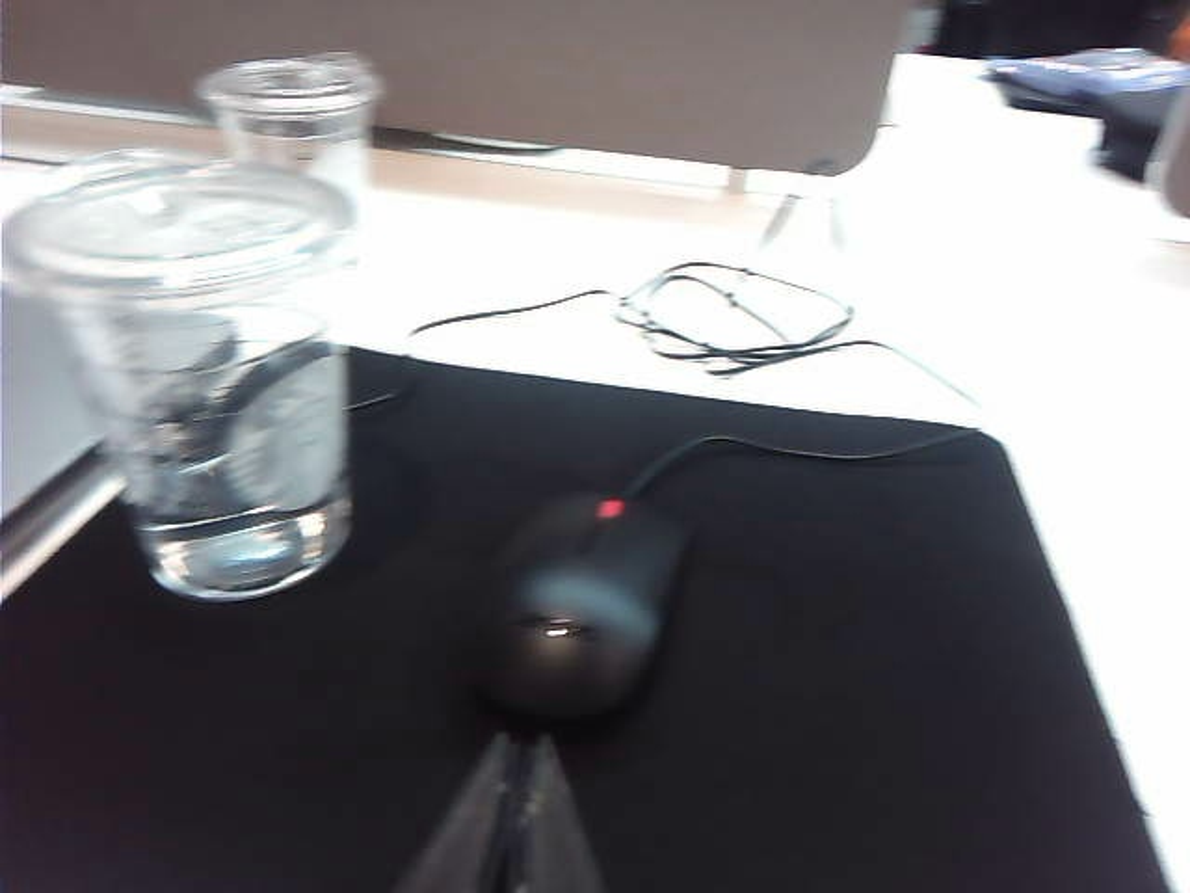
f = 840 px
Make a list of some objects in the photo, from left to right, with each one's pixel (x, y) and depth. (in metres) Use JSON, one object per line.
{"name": "clear plastic cup", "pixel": [186, 294], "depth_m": 0.218}
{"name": "clear plastic cup", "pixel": [313, 116], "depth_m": 0.449}
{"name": "black computer mouse", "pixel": [575, 614], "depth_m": 0.252}
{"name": "black mouse pad", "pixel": [867, 678], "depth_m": 0.274}

